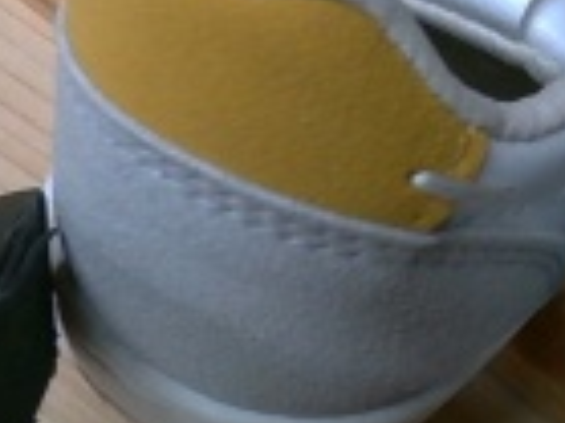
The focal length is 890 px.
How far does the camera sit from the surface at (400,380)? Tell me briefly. The range from the camera to the surface at (400,380) is 8.8 cm.
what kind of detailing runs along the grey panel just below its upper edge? a line of stitching
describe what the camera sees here A close-up, slightly blurry view of a light grey shoe with a mustard-yellow panel fills most of the frame. It's over a wood-look surface with visible plank lines. A dark object pokes in at the left edge.
